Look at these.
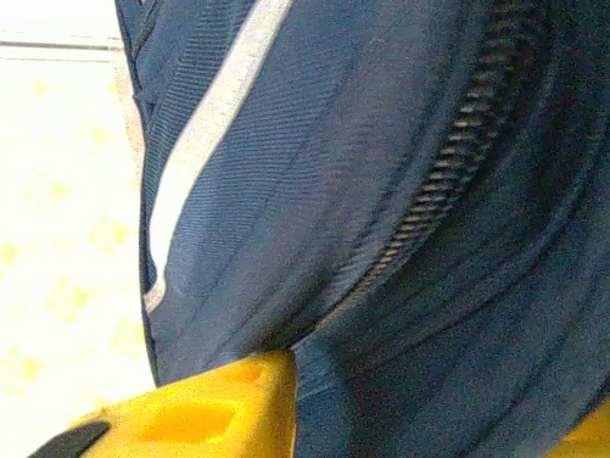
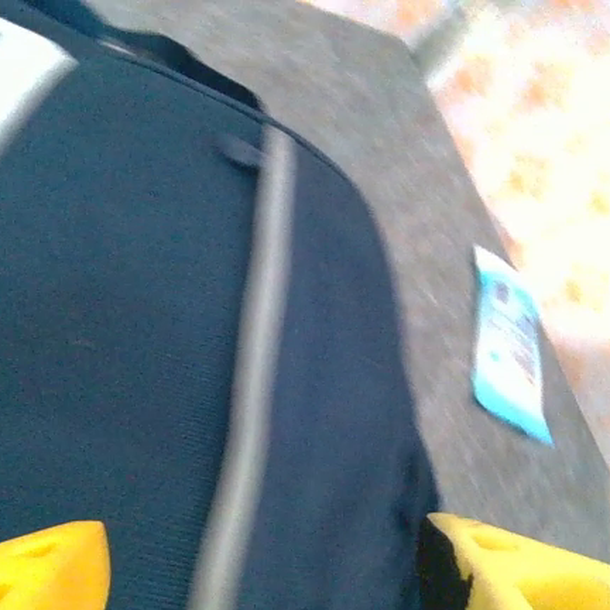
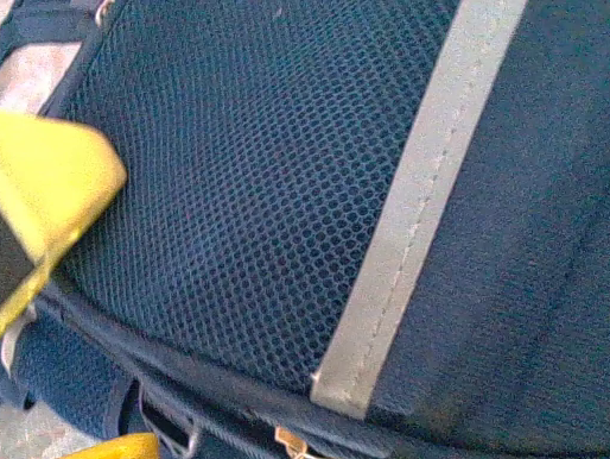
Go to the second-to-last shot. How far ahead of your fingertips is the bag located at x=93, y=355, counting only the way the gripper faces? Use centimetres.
8.8
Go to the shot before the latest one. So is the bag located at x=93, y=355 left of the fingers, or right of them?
left
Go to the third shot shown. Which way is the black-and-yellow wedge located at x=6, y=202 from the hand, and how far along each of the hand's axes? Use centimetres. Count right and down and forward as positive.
-4.9, -4.6, +2.2
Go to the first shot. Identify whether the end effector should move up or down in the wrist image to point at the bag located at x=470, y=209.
up
